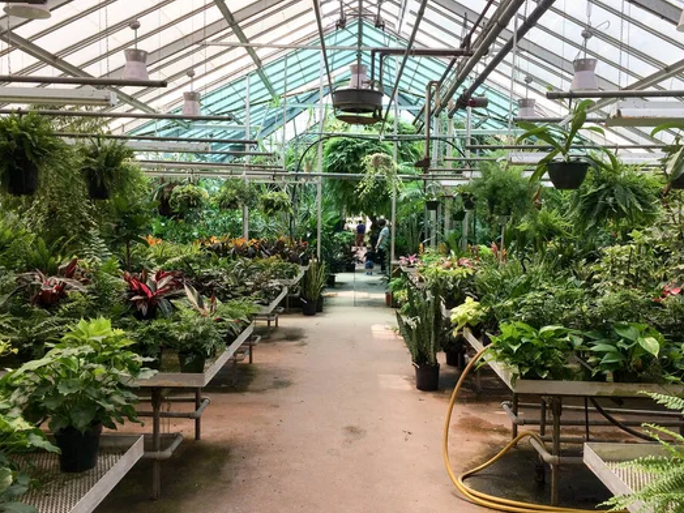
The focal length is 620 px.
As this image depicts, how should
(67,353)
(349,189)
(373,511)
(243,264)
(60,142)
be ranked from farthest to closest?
1. (349,189)
2. (243,264)
3. (60,142)
4. (373,511)
5. (67,353)

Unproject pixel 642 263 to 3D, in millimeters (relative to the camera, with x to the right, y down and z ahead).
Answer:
(1712, 37, 3504)

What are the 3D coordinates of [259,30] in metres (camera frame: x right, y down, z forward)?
(-1.41, -3.86, 10.61)

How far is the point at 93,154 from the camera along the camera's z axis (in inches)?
180

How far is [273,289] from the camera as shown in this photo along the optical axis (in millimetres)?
6230

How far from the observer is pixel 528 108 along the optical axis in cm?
741

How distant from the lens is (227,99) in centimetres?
1402

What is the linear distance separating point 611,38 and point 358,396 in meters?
5.01

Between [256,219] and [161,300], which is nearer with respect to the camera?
[161,300]

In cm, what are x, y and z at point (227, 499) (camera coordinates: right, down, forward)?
(-60, 127, 326)

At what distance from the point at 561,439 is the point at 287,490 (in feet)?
5.00

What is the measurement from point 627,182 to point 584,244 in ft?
5.51

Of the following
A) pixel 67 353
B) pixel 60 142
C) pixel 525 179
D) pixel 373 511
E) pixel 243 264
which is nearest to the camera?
pixel 67 353

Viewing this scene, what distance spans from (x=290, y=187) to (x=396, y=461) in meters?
11.1

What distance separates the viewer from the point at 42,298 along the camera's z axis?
11.1 ft

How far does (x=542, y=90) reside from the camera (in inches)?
396

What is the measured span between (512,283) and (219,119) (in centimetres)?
366

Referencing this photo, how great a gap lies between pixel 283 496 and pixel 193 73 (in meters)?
8.36

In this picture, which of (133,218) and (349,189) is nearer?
(133,218)

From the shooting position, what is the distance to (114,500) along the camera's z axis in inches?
127

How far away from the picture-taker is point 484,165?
6.00 metres

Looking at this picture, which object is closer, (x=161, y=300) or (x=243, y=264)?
(x=161, y=300)

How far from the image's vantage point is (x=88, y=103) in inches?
162
